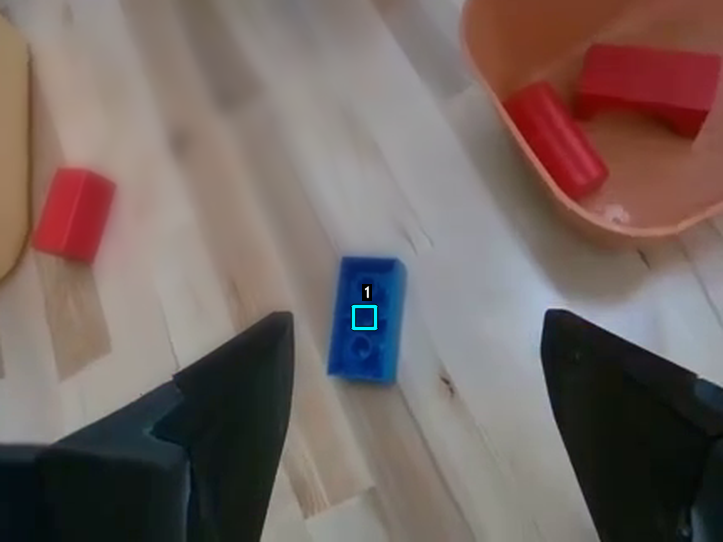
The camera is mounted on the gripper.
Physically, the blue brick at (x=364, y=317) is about 6.5 cm in length.
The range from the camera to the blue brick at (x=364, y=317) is 29.2 cm.
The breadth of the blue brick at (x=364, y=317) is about 3.8 cm.
